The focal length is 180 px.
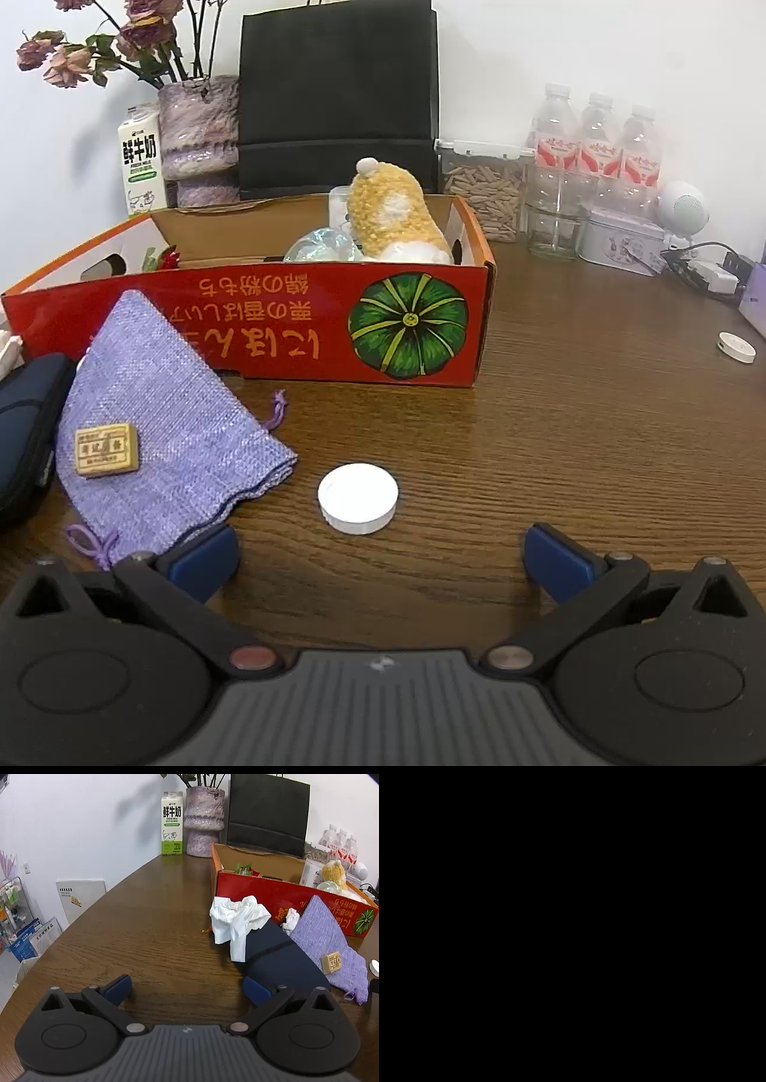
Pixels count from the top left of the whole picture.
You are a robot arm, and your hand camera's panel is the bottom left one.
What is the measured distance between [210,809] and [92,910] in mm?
440

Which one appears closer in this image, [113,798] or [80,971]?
[80,971]

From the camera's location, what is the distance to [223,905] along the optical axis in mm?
197

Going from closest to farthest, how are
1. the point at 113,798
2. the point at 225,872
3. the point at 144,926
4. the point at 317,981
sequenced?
1. the point at 317,981
2. the point at 225,872
3. the point at 144,926
4. the point at 113,798

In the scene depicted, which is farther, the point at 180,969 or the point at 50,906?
the point at 50,906

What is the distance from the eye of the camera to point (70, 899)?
928 millimetres

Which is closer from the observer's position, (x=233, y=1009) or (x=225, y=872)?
(x=233, y=1009)

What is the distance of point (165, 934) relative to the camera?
0.220 m

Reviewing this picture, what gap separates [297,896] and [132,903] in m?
0.252

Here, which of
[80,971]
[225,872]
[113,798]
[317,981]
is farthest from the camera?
[113,798]

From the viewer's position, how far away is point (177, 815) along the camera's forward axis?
49.4cm

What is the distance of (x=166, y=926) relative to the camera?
235 millimetres

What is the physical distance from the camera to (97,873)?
0.795 meters

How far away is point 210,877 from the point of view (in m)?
0.390

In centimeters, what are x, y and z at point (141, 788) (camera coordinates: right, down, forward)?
(-18.9, -57.7, 52.0)

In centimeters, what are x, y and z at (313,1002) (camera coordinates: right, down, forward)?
(6.4, 3.5, 6.8)

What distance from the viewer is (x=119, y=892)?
1.059ft

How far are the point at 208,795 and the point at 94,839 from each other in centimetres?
58.4

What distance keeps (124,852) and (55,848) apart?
1.699 ft

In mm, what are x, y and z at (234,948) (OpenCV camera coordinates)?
(40, 14, 147)

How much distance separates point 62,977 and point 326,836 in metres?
0.835

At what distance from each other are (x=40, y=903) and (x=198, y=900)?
142.7 centimetres

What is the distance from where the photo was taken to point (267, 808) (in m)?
0.406
